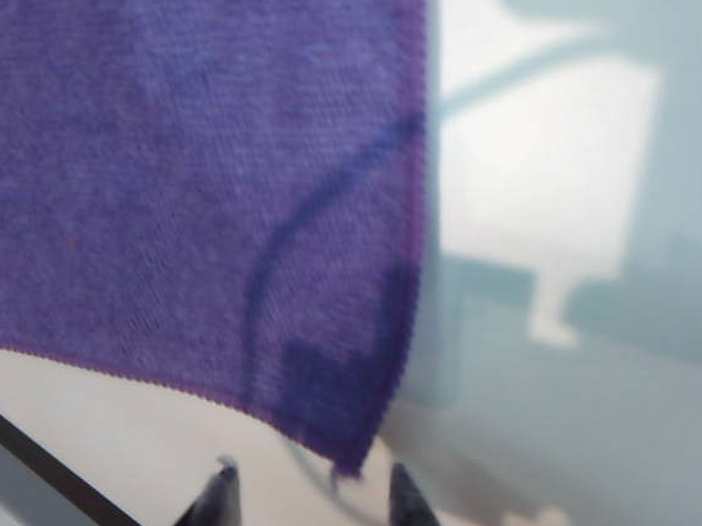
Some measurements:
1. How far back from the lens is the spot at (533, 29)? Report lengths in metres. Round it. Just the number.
0.09
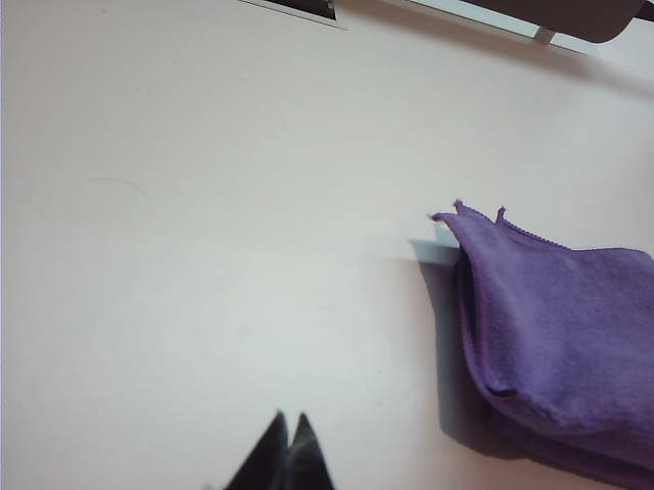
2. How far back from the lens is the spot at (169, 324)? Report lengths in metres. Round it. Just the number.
0.20
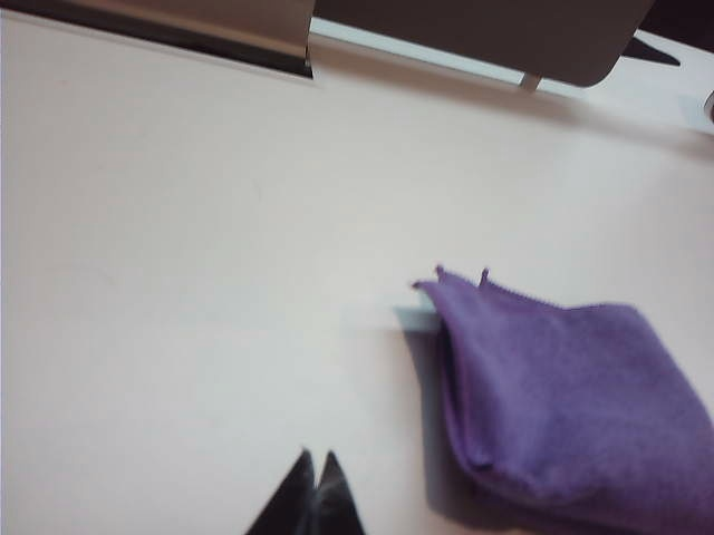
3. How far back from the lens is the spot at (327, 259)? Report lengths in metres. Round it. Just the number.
0.32
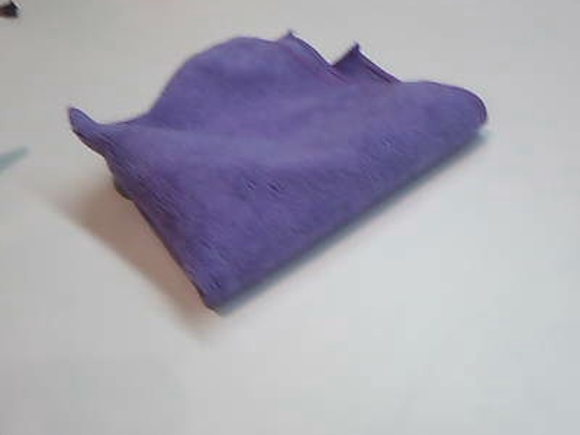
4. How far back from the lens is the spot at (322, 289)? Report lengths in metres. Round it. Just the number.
0.27
